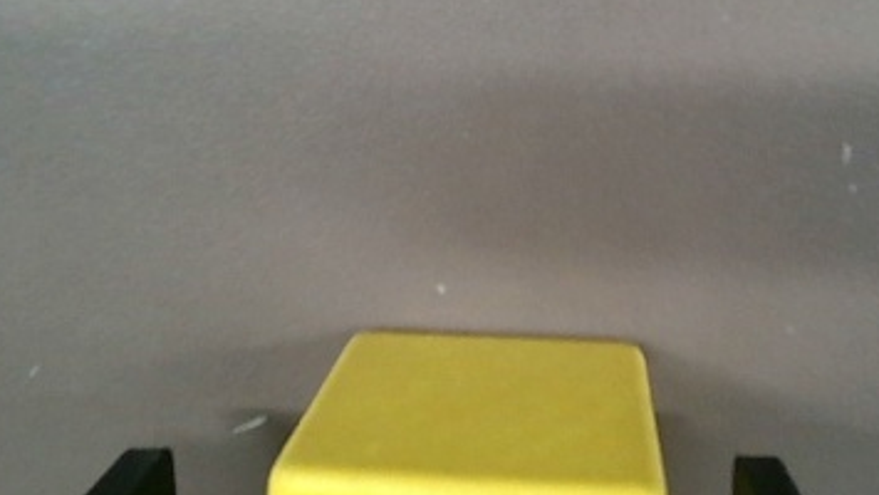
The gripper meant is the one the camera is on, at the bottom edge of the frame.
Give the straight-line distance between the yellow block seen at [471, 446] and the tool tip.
0.045 metres
